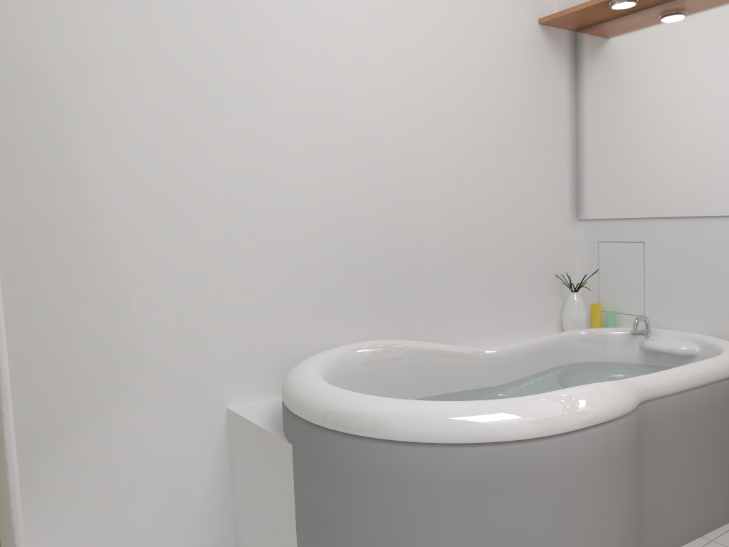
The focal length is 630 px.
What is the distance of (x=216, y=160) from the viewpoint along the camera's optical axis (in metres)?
2.02

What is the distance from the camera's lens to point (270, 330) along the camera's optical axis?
7.07ft

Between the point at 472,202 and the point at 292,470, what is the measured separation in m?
1.42

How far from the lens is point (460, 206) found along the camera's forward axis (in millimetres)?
2620

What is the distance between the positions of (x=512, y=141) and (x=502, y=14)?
0.54m

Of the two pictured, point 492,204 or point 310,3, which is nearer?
point 310,3

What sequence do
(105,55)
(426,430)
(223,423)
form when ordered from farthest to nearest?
(223,423)
(105,55)
(426,430)

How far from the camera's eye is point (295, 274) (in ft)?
7.21

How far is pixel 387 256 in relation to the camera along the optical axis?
242 cm

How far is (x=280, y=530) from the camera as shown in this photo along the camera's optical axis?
1813 millimetres

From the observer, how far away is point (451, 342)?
104 inches

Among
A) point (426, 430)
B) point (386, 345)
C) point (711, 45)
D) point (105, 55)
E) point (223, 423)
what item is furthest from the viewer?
point (711, 45)

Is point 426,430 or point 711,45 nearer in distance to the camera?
point 426,430

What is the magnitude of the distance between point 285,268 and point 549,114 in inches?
59.9

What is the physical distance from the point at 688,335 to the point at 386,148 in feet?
4.71

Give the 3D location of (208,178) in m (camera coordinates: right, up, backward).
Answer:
(-0.50, 0.30, -2.00)

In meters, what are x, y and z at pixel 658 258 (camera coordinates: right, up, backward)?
(1.28, 0.07, -2.75)

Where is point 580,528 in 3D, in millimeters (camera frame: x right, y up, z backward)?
(509, -600, -1488)

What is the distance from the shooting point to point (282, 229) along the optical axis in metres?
2.16

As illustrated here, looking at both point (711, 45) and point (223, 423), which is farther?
point (711, 45)

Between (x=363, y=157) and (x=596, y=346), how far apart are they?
1312mm

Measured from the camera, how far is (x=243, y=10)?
6.70 feet

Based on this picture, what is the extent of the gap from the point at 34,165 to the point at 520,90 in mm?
1979
